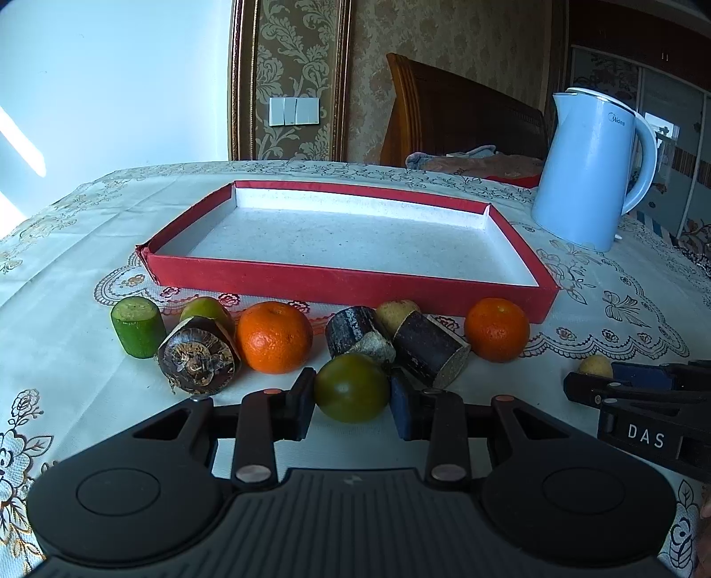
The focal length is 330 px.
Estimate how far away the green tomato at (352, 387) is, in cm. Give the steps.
Actual span ~ 3.0 cm
Edges: (352, 353), (352, 422)
Apparent span = 422 - 353 = 69 px
Distance from the camera = focal length * actual span / apparent span = 330 * 3.0 / 69 = 14.3 cm
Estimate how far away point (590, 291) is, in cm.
28.9
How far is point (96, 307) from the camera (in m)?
0.211
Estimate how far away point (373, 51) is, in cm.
100.8
